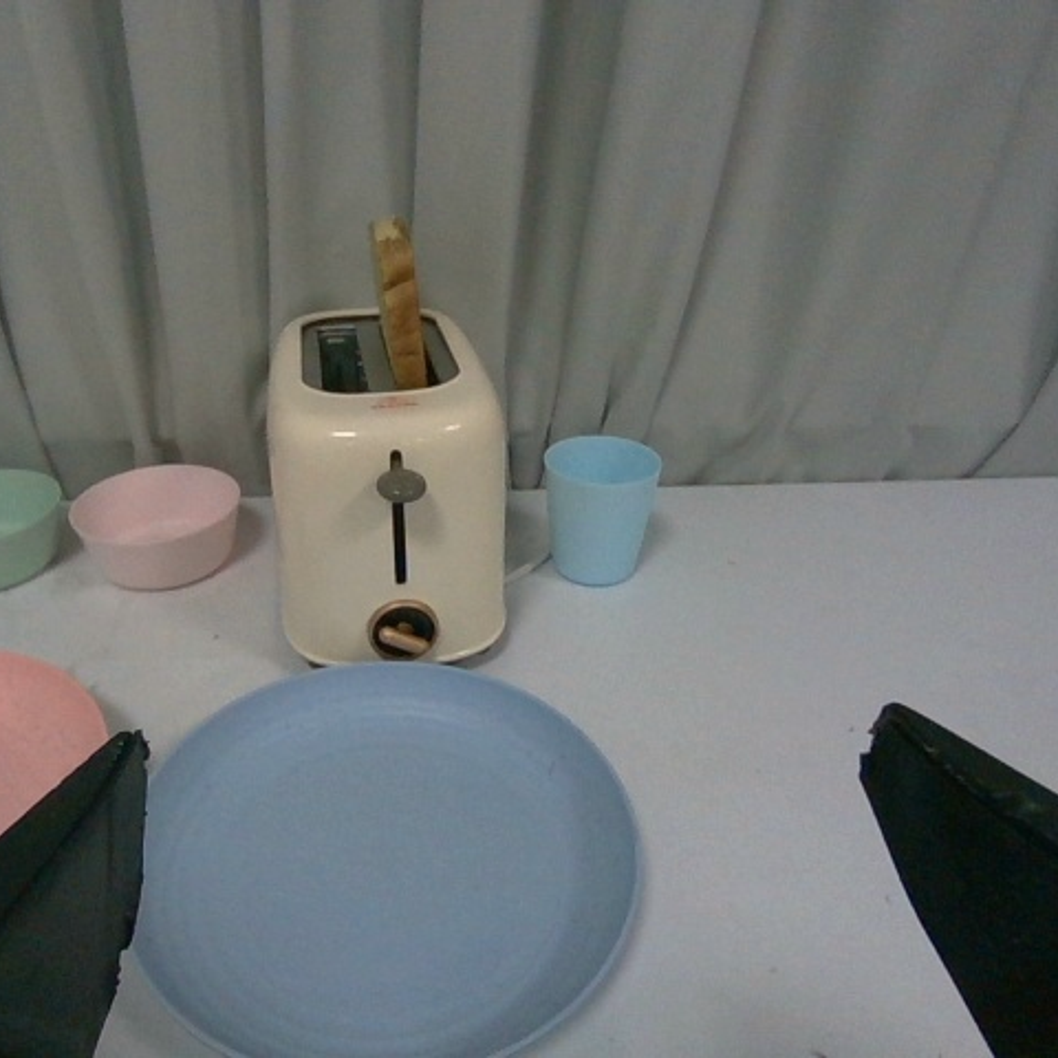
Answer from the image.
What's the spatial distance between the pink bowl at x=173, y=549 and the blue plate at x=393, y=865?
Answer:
274mm
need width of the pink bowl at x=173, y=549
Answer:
110mm
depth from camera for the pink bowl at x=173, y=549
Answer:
581mm
